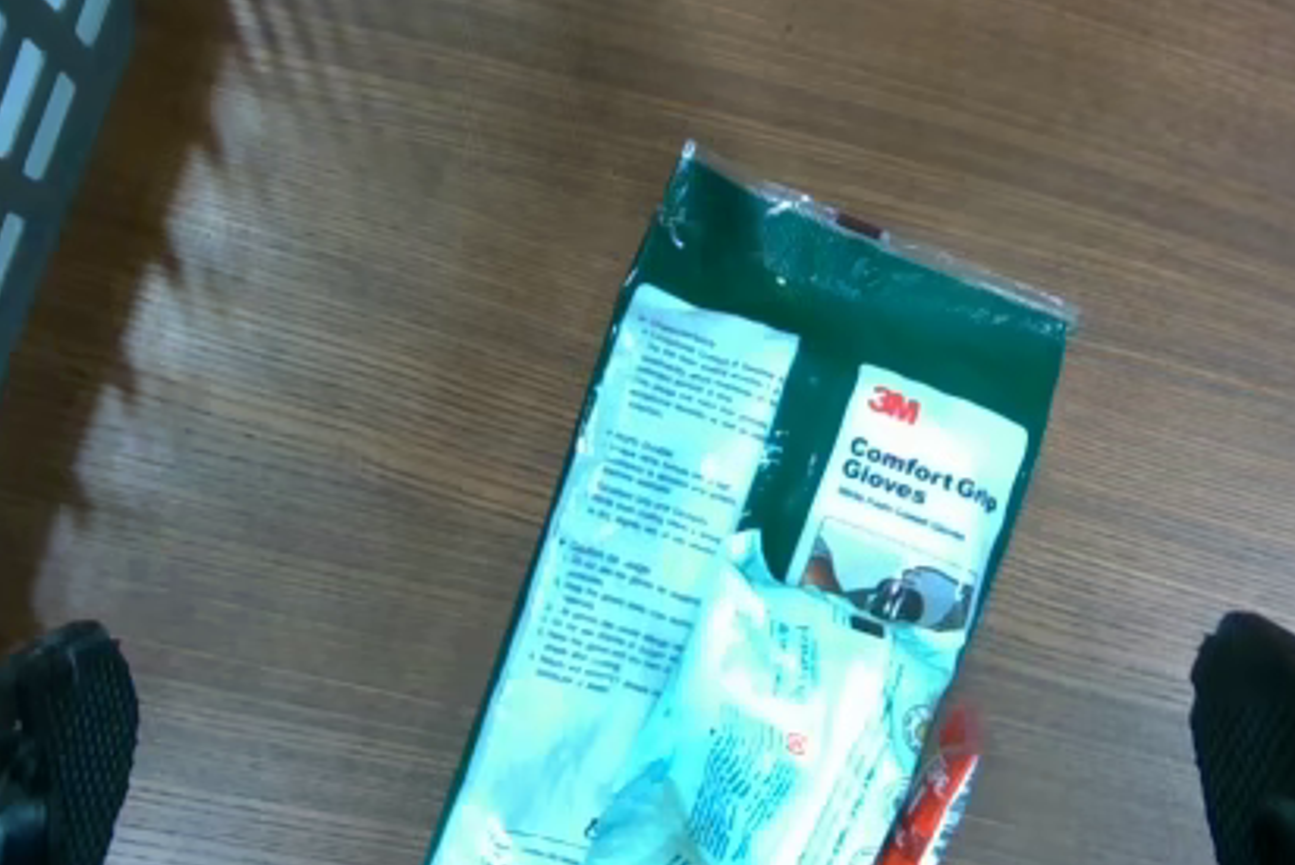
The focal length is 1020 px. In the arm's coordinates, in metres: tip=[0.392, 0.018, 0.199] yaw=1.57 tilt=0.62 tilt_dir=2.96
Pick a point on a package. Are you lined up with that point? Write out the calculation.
Package: pixel (828, 372)
Going straight down, the gripper lands at: (575, 537)
Error right in the picture ≈ 0.073 m
Error up in the picture ≈ 0.048 m
Picture right, in the arm's axes = (cos(yaw), sin(yaw)) = (cos(1.57), sin(1.57)) = (0.001, 1.000)
Picture up, in the arm's axes = (-sin(yaw), cos(yaw)) = (-1.000, 0.001)
Move = error right × picture right + error up × picture up = 0.073 × (0.001, 1.000) + 0.048 × (-1.000, 0.001) = (-0.048, 0.073) m
New position = tip + move = (0.392, 0.018) + (-0.048, 0.073) = (0.344, 0.091) m
Distance to move = √((-0.048)² + 0.073²) = 0.087 m
Lined up (within 0.02 m)? 0.087 ≥ 0.02, so no
